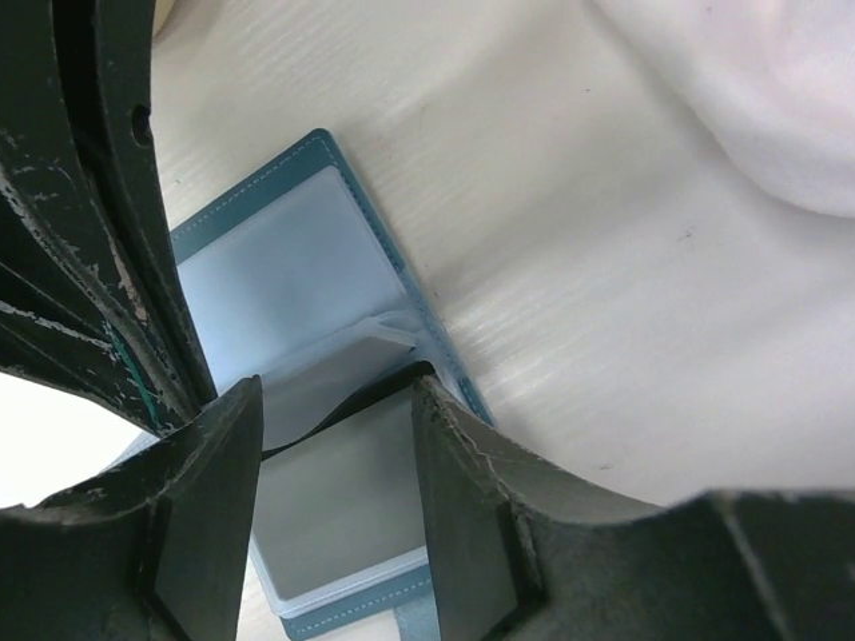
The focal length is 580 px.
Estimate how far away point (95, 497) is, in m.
0.073
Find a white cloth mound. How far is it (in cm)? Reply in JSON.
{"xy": [787, 70], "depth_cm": 13.7}
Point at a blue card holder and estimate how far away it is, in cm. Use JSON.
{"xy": [314, 319], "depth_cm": 20.3}
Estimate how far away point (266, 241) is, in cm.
21.1
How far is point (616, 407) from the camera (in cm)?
18.0
